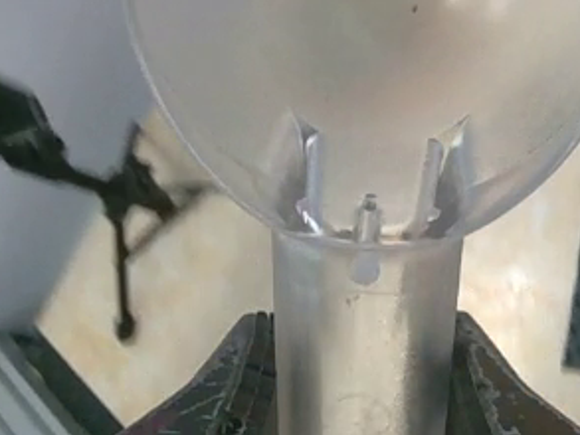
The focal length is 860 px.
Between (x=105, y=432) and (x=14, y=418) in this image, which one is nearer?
(x=105, y=432)

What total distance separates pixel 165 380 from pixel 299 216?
60.5 centimetres

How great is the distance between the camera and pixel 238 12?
0.088 m

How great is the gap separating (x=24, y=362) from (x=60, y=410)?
75 millimetres

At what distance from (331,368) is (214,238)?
0.578m

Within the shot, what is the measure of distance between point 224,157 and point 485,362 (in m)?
0.045

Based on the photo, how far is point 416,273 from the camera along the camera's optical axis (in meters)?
0.100

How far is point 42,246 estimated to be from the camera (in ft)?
2.759

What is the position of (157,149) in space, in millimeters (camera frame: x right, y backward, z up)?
(-111, -749, 58)

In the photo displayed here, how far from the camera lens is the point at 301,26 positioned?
0.087 m

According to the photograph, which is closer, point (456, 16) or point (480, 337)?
point (456, 16)

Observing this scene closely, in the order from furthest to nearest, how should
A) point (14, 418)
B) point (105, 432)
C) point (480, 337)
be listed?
point (14, 418) > point (105, 432) > point (480, 337)

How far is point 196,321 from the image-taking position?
0.675 metres

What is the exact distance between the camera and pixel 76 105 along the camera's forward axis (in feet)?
2.580

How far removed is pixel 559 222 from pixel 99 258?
1.353 feet

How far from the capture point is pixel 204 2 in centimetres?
8.9

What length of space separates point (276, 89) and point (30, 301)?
816 mm

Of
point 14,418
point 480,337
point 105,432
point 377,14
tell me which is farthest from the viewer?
point 14,418

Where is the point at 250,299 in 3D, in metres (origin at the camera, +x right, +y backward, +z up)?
(-0.028, -0.646, -0.061)

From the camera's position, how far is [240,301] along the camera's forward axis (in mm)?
653

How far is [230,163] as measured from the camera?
0.096 metres

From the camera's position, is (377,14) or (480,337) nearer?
(377,14)

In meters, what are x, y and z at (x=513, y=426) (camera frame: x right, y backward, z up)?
(0.024, -0.090, -0.023)
